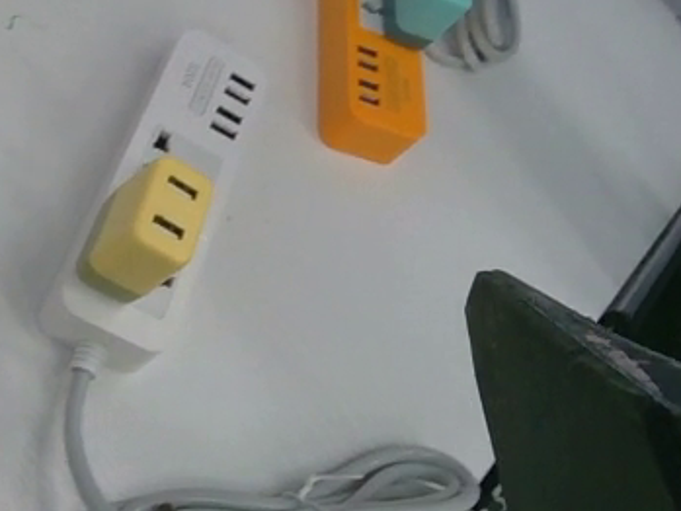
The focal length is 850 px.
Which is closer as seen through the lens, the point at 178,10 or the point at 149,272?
the point at 149,272

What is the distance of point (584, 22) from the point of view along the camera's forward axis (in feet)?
2.07

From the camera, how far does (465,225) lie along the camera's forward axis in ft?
1.58

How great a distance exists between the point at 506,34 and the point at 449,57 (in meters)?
0.05

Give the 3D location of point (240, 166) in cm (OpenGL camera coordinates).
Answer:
(-5.0, 4.4, -41.2)

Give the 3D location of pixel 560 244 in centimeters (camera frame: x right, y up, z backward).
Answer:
(12.9, 0.8, -52.2)

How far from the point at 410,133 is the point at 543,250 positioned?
0.12 m

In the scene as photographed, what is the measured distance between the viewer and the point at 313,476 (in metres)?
0.36

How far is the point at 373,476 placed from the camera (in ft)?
1.25

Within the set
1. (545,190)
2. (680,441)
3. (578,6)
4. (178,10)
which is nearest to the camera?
(680,441)

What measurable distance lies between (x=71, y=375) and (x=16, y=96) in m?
0.13

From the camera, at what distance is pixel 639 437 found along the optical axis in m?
0.09

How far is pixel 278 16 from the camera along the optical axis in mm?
462

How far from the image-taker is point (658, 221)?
58.5 cm

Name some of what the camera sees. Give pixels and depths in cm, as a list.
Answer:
- yellow plug [153,225]: 28.4 cm

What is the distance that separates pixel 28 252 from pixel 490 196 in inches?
10.81

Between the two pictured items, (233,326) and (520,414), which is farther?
(233,326)

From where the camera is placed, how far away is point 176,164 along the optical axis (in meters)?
0.30
